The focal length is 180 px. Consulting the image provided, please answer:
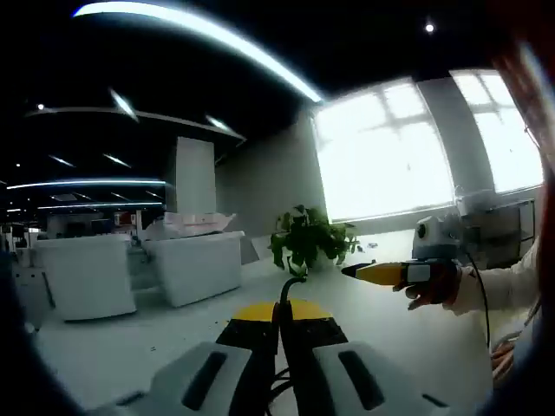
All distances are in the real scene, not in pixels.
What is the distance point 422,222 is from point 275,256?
2.362ft

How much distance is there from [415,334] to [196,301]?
2.228ft

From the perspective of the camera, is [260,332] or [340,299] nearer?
[260,332]

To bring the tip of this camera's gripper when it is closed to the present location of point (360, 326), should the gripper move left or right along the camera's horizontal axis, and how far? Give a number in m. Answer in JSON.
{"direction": "right", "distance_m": 0.171}

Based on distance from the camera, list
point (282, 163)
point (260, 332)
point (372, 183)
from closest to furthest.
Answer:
point (260, 332), point (372, 183), point (282, 163)

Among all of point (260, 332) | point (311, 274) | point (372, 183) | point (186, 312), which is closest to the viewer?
point (260, 332)

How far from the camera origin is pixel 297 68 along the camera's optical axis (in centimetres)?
190.4

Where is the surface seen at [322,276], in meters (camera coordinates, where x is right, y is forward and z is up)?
(0.163, 0.735, -0.278)

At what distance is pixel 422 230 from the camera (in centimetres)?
22.5

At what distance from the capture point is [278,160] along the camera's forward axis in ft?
9.790

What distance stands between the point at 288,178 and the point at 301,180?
9.68 inches

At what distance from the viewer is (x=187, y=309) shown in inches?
19.57

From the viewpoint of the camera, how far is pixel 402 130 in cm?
177.5

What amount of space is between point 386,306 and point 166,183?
11.464 ft

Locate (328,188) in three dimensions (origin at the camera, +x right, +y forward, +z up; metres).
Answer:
(0.617, 2.485, 0.321)

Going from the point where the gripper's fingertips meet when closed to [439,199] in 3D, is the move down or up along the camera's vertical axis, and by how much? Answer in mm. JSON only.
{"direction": "up", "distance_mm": 189}

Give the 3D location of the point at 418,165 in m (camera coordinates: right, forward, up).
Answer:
(1.613, 1.709, 0.557)

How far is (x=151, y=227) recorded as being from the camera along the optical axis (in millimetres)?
641

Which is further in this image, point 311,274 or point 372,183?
point 372,183

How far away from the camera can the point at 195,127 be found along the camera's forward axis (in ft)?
8.508

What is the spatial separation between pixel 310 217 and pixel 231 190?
3.177 meters

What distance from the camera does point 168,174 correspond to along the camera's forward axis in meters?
2.747

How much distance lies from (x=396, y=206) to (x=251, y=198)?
8.075 ft

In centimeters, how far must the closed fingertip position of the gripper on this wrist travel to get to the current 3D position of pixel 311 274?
73.3

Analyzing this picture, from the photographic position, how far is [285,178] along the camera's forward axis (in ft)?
9.504

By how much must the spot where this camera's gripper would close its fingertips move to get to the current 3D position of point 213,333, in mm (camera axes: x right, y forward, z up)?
(-174, 237, -256)
